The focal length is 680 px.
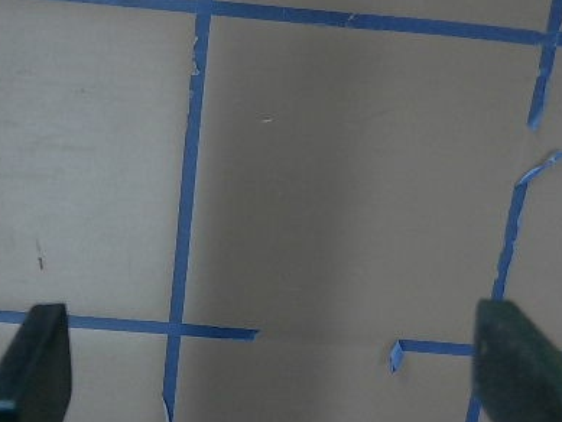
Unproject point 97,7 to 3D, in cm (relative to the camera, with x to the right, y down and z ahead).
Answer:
(-12.2, -13.5, 43.3)

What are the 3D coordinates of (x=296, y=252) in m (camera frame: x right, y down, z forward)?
(0.011, 0.030, 0.502)

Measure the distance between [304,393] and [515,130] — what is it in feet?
0.825

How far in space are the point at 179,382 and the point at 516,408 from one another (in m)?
0.423

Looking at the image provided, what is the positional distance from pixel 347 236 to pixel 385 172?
54 mm

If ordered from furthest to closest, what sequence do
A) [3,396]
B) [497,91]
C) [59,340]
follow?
[497,91] > [59,340] > [3,396]

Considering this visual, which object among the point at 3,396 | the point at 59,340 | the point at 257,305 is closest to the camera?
the point at 3,396

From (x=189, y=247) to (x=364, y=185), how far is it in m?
0.134

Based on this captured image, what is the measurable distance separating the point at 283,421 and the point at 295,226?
0.526 ft

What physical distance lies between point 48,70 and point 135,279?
163mm

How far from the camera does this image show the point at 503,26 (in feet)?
1.533

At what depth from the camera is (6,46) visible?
43.4 cm

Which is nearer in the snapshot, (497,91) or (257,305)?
(497,91)

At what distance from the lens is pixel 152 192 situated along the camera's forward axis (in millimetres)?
476

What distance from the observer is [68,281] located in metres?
0.490

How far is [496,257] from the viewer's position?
52.0 cm

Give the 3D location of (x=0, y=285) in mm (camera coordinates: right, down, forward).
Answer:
(-205, 55, 485)

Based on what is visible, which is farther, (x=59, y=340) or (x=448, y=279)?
(x=448, y=279)

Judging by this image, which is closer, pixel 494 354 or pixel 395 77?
pixel 494 354

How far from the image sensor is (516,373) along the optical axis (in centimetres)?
13.0

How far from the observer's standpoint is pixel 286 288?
510 millimetres

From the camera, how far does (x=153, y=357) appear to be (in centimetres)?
51.6

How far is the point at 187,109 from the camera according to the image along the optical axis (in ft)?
1.512
